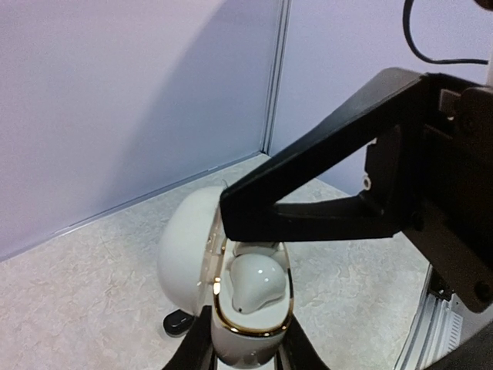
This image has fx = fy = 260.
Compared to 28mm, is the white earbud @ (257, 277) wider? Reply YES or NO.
NO
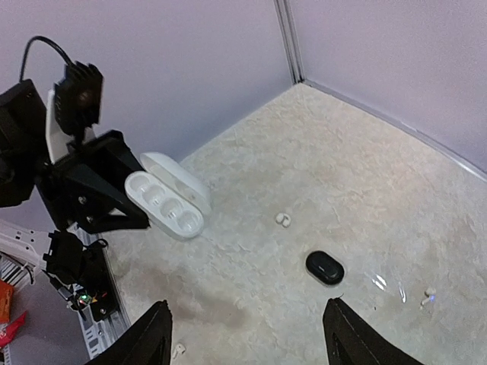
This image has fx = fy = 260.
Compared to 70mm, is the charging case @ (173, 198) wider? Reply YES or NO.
NO
